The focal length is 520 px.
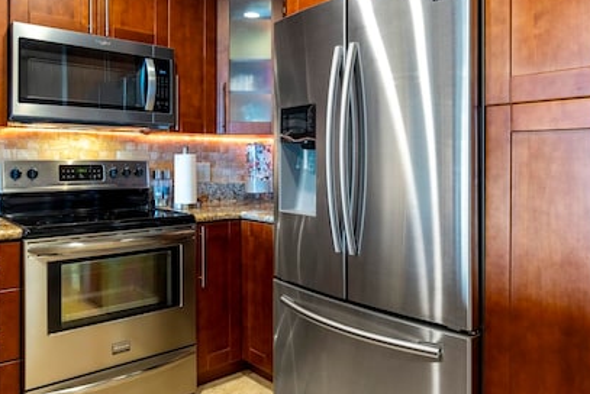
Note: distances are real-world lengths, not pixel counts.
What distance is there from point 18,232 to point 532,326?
186 cm

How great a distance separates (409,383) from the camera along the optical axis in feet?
5.25

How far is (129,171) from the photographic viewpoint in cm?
288

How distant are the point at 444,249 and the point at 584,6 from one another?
725mm

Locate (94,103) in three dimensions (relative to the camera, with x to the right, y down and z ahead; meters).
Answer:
(-0.96, -0.45, 2.48)

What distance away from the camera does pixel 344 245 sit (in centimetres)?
176

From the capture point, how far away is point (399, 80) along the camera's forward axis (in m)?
1.56

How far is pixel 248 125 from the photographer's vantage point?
298cm

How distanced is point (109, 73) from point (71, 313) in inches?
45.0

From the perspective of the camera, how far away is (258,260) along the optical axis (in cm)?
263

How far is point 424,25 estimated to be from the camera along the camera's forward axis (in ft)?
4.88

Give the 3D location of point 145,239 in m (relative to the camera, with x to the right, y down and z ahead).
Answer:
(-0.68, 0.19, 2.38)

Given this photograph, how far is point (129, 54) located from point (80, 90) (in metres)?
0.31

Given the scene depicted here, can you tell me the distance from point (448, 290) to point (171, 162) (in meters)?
2.05

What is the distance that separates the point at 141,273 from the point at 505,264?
1.63 metres

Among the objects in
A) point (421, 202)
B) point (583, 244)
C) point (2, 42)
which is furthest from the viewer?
point (2, 42)

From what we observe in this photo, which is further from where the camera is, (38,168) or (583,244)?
(38,168)

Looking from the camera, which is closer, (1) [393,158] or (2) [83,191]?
(1) [393,158]

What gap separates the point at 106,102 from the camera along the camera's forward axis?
2520 mm

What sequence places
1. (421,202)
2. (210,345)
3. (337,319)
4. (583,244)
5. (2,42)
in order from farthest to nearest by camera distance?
1. (210,345)
2. (2,42)
3. (337,319)
4. (421,202)
5. (583,244)

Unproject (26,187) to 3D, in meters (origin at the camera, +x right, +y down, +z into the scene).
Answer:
(-1.31, -0.05, 2.56)

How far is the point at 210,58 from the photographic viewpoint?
2.94 m

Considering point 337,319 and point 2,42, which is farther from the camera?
point 2,42
